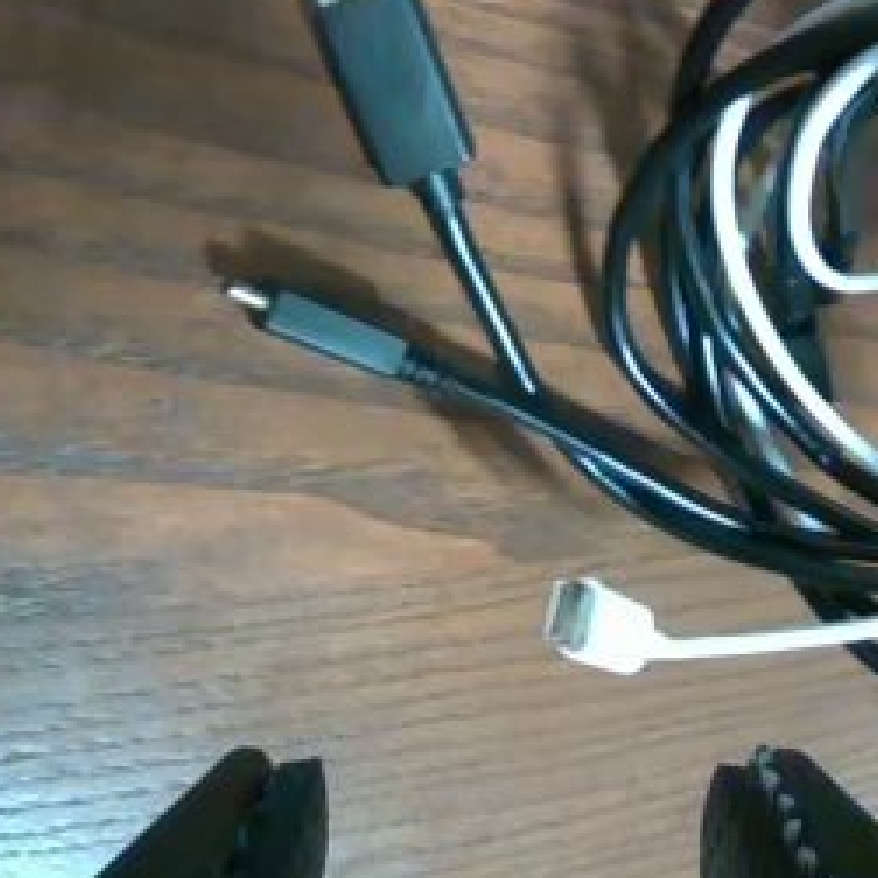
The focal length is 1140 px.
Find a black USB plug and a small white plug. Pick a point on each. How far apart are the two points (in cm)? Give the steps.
Black USB plug: pixel (379, 40), depth ~ 16.0 cm
Small white plug: pixel (603, 634), depth ~ 15.3 cm
Offset in the image plane ~ 8.8 cm
Depth offset = 16.0 - 15.3 = 0.7 cm
Distance = sqrt(offset in the image plane**2 + depth offset**2) = sqrt(8.8**2 + 0.7**2) = 8.8 cm
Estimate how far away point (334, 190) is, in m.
0.171
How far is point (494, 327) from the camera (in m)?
0.182
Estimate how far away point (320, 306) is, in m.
0.166
